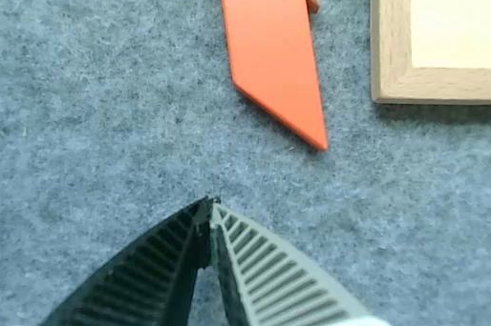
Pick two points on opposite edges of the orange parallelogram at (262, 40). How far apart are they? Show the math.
True size ≈ 2.4 cm
Opposite edges: (228, 46), (309, 34)
Size in pixels = √((309 - 228)² + (46 - 34)²) = 82 px
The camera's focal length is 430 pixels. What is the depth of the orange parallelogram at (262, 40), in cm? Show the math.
Depth = focal length · true size / size in pixels = 430 · 2.4 / 82 = 12.6 cm
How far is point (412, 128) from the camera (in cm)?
13.5
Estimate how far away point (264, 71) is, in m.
0.128
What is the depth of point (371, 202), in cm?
13.4
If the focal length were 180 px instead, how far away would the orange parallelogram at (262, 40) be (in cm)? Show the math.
Depth = focal length · true size / size in pixels = 180 · 2.4 / 82 = 5.3 cm
